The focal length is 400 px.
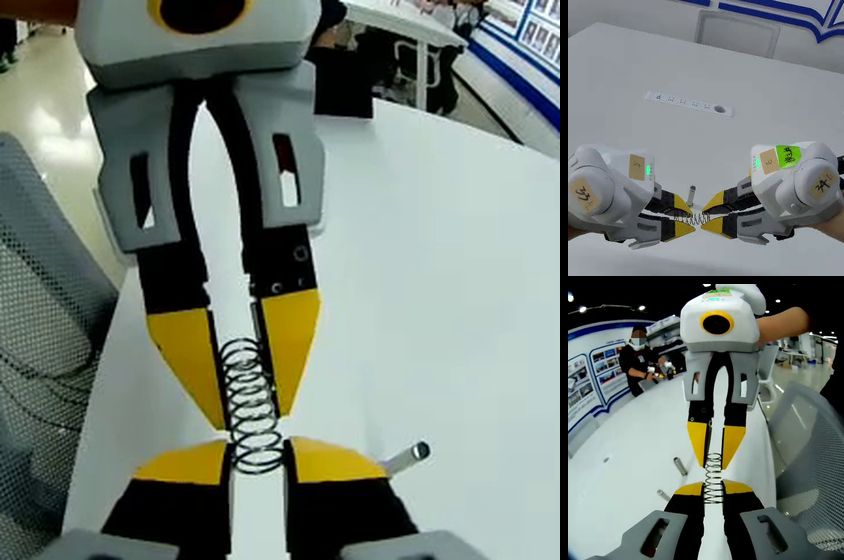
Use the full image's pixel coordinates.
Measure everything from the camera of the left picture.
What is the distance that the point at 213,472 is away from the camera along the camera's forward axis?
0.285ft

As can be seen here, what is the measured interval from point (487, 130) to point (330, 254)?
3386 mm

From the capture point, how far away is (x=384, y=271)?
388mm

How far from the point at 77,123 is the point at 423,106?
6.438ft

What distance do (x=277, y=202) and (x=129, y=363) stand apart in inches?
7.71

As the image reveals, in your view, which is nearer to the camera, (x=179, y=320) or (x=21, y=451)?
(x=179, y=320)

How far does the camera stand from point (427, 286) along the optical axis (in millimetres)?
386

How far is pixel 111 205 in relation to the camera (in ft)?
0.416

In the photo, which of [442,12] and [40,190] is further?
[442,12]

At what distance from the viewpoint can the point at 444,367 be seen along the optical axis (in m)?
0.325

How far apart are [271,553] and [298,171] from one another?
0.722 feet

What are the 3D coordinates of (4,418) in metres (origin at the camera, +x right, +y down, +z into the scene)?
(-0.185, 0.098, 0.211)

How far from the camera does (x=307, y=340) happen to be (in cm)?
13.9

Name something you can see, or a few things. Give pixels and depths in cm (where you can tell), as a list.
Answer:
- pin [404,457]: 21.9 cm
- spring [249,401]

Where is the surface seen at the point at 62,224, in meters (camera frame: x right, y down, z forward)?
(-0.155, -0.038, 0.252)

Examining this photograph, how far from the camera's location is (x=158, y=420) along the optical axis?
0.249 meters

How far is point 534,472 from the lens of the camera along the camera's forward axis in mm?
265

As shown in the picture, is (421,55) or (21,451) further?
(421,55)
